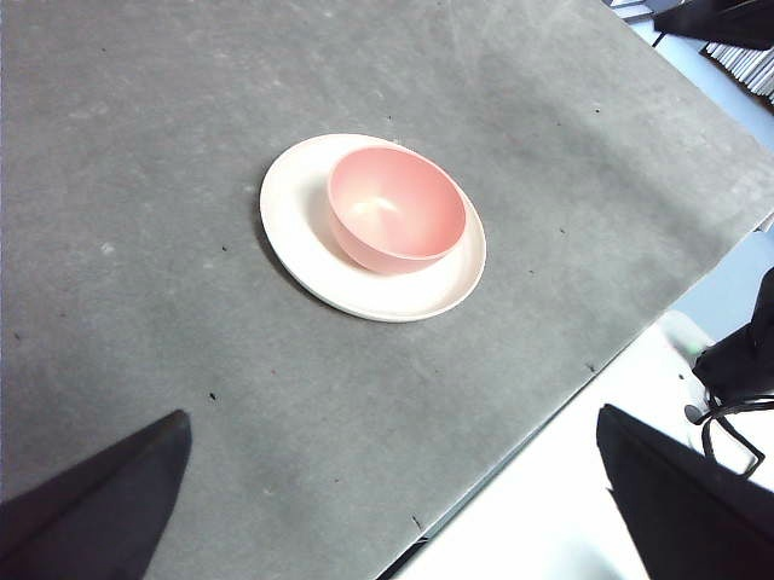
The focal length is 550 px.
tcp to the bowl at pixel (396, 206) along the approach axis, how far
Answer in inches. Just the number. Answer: 15.7
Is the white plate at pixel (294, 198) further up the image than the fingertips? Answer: Yes.
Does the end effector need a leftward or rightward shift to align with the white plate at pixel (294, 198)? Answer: left
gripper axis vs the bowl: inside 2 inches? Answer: Yes.
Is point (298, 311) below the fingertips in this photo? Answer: No.
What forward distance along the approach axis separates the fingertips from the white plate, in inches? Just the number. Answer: 14.3
